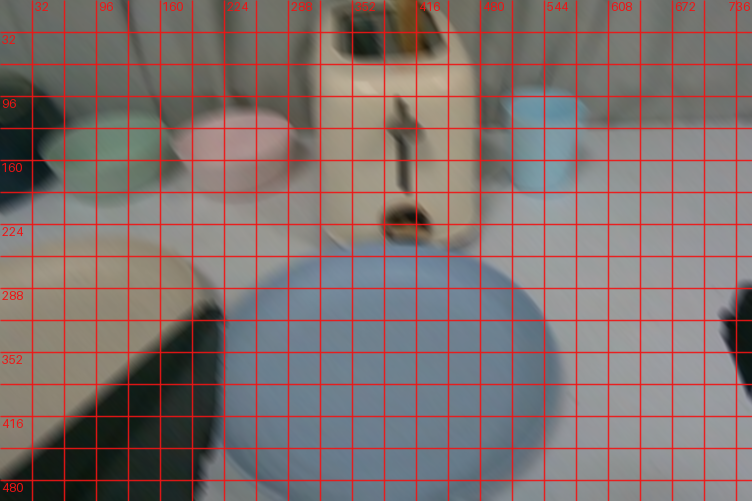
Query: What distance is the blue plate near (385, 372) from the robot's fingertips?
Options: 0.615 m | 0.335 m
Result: 0.335 m
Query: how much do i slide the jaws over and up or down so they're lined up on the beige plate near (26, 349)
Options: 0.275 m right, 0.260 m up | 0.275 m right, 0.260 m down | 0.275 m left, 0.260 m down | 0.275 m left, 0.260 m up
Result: 0.275 m left, 0.260 m down
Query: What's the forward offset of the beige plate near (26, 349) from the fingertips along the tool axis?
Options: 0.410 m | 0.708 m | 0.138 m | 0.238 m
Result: 0.238 m
